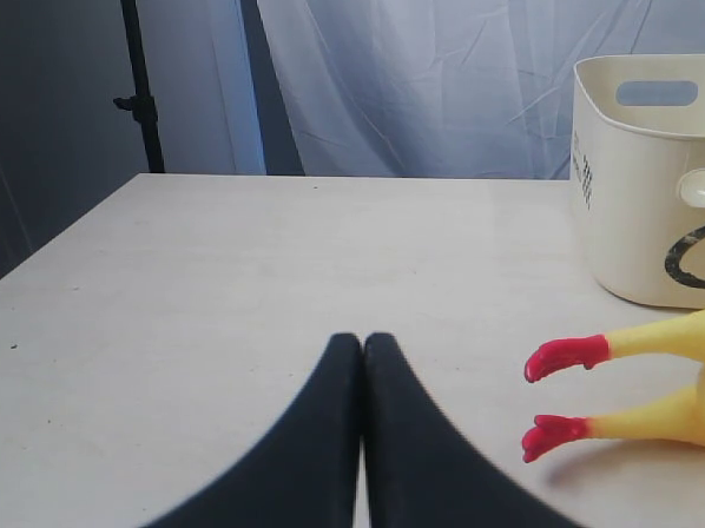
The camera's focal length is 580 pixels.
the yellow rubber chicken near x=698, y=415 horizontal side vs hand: right
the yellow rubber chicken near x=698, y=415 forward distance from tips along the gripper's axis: 0.158 meters
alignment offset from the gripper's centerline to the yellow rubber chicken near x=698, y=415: right 0.182 meters, down 0.138 meters
